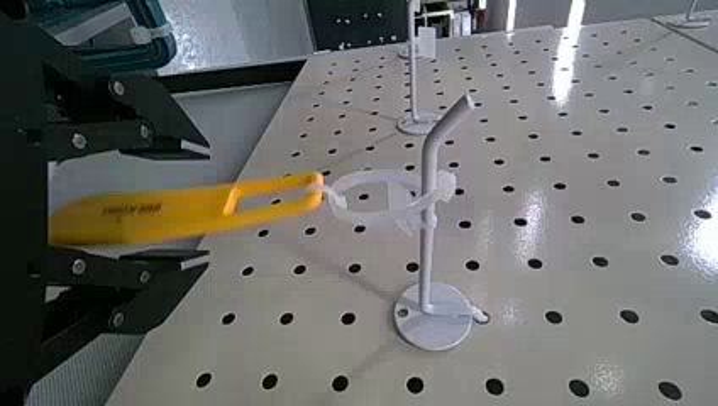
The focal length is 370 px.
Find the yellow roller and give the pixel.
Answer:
(187, 205)

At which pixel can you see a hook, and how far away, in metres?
(427, 220), 0.116 metres

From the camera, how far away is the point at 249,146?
1.194 feet

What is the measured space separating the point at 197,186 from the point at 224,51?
95.29 inches

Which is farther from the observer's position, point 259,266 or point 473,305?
point 259,266

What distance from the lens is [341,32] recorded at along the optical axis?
424.1 centimetres

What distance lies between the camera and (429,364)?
14.3 centimetres

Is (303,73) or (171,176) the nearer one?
(171,176)

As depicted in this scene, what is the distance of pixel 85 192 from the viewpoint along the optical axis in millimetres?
342

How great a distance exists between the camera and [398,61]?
16.13 inches

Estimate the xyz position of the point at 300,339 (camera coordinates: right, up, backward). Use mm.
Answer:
(-26, -58, -159)

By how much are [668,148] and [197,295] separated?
290mm

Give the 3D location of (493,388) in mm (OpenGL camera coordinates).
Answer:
(49, -68, -134)

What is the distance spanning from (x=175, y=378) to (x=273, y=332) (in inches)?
1.71

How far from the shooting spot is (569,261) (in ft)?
0.563

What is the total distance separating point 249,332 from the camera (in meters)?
0.166

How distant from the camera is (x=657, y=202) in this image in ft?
0.631

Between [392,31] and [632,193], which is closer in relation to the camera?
[632,193]

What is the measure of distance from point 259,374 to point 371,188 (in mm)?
127
